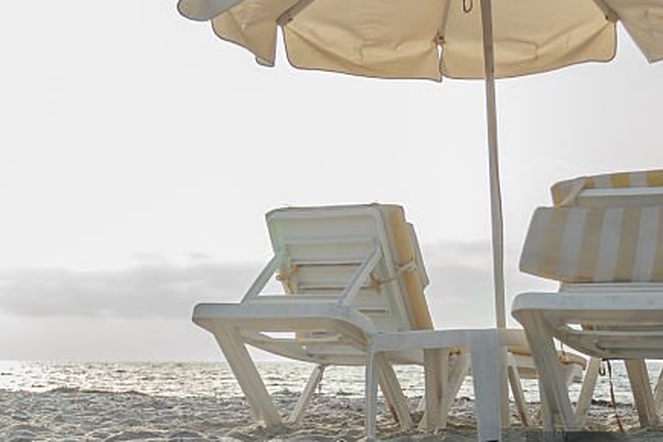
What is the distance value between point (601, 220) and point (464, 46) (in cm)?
229

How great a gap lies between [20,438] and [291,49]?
2.92 metres

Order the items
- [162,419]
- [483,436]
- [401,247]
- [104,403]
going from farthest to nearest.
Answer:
[104,403]
[162,419]
[401,247]
[483,436]

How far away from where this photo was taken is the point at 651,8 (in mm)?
5636

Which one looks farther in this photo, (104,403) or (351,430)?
(104,403)

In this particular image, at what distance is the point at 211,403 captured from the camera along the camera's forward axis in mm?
8638

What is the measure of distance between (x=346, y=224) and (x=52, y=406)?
3.66 meters

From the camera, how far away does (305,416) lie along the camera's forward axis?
6.71 m

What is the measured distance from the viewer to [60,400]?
8504 mm

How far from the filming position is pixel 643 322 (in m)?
4.22

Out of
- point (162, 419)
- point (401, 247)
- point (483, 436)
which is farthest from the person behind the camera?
point (162, 419)

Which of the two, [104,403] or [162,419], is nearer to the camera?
[162,419]

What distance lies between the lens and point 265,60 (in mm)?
5999

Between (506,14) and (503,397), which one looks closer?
(503,397)

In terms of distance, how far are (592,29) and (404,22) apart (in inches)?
47.6

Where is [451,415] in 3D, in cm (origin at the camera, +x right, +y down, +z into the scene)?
(88, 141, 691)

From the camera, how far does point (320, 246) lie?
5148mm

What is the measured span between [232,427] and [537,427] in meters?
1.78

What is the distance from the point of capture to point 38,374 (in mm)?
31382

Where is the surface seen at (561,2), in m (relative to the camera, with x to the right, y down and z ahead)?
(1.46, -1.37, 6.22)

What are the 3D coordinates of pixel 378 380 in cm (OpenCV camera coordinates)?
(25, 83, 498)

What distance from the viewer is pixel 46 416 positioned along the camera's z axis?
6.40 m

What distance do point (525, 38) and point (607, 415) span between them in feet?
9.12
